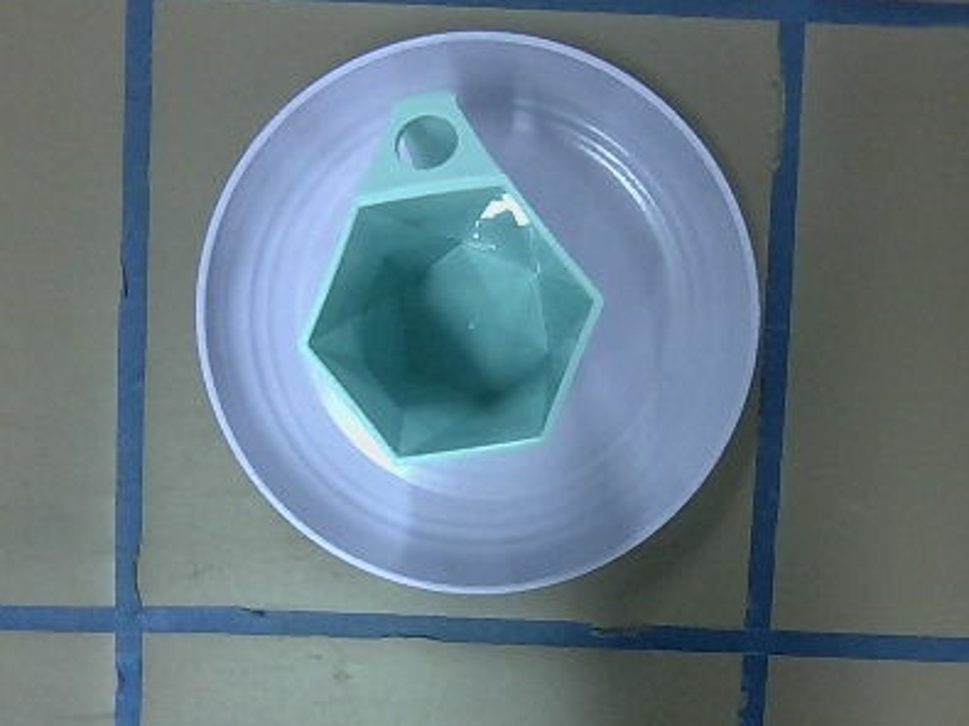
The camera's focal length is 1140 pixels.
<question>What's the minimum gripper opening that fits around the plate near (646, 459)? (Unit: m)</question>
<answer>0.202 m</answer>
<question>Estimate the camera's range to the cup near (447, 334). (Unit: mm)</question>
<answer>428 mm</answer>
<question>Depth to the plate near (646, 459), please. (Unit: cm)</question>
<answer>42.5 cm</answer>
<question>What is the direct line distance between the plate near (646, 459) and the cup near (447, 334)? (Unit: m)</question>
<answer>0.088 m</answer>
